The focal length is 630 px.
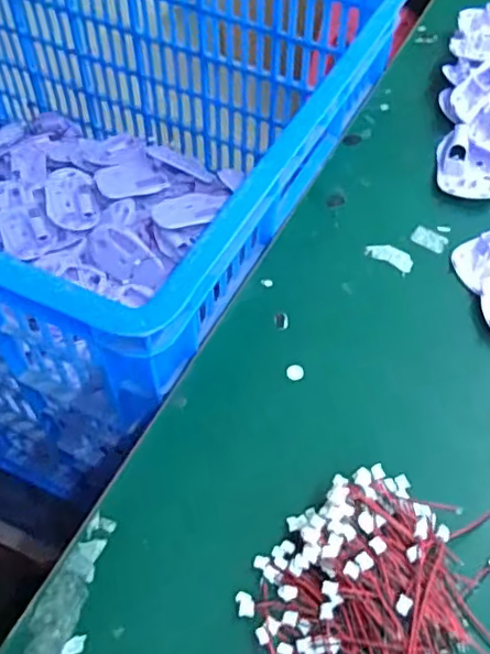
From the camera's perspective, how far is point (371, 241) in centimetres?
47.5

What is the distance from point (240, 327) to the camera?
43.4 cm

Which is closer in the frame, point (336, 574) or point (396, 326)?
point (336, 574)

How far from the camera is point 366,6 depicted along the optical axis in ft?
1.93

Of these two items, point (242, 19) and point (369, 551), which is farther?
point (242, 19)

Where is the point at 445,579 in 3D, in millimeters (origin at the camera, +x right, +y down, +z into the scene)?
(100, 124, 320)

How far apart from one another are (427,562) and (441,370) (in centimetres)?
12.9

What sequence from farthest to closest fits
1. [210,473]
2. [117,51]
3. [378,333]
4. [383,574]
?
[117,51] → [378,333] → [210,473] → [383,574]

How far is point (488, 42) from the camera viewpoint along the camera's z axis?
0.57 meters

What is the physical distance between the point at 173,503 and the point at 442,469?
0.15 m

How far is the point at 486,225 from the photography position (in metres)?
0.47

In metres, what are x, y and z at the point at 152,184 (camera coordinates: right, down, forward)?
(-0.120, -0.190, 0.837)

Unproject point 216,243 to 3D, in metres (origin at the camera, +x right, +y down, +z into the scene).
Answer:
(-0.016, -0.051, 0.383)

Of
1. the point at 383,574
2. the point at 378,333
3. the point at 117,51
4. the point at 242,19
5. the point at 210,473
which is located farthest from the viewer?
the point at 117,51

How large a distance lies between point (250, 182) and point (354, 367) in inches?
5.45

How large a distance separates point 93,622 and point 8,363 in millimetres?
229

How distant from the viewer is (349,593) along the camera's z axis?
1.034 ft

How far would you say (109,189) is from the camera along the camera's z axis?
0.83m

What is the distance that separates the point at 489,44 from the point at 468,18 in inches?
2.24

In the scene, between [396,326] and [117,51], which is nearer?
[396,326]

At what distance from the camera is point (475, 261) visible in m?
0.45

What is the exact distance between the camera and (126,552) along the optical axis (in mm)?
355
